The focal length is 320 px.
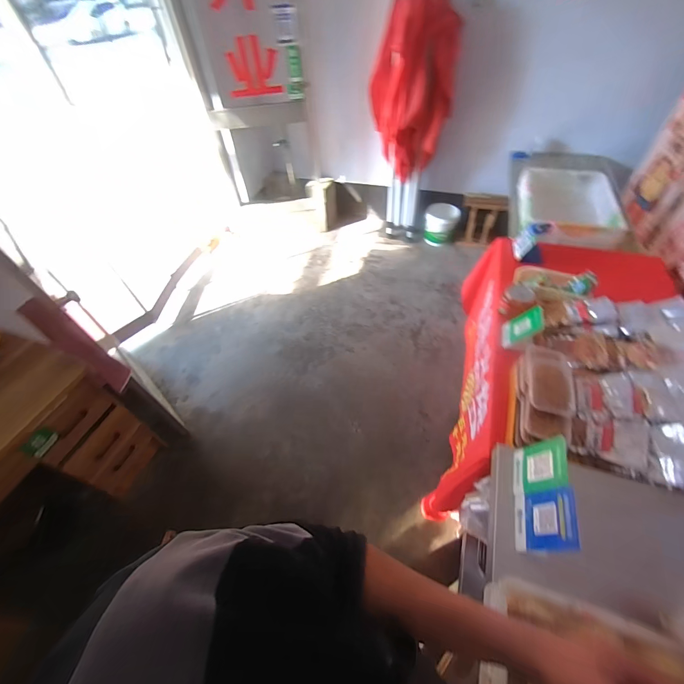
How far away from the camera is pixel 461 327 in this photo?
7.658 feet

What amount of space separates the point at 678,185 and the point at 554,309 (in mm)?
1285

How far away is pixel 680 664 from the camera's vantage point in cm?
51.7

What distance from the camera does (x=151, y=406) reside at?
1624mm

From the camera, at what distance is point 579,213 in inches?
72.52

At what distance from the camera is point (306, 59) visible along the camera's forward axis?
2189 mm

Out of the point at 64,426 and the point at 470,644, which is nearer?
the point at 470,644

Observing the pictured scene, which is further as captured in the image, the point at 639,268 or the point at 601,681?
the point at 639,268

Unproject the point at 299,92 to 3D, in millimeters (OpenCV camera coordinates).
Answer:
(-308, -1798, 2317)

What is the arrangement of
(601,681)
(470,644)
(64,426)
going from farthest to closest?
(64,426) → (470,644) → (601,681)

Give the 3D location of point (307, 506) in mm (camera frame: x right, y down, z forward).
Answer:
(-174, 829, 1617)

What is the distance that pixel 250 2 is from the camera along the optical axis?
1937 millimetres

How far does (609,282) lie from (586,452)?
101.5 centimetres

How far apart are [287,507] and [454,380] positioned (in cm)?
122.2

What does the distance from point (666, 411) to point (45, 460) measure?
212.6cm

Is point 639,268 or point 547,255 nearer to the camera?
point 639,268

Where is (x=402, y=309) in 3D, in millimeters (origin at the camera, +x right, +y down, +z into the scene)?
(462, -252, 2460)

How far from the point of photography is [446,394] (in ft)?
6.633

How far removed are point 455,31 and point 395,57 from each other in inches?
15.76

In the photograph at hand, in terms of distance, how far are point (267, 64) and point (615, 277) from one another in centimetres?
248.5

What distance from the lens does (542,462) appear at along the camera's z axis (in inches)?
30.00

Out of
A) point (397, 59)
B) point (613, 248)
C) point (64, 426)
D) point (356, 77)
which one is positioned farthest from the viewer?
point (356, 77)

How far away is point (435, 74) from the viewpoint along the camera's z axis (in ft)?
6.645
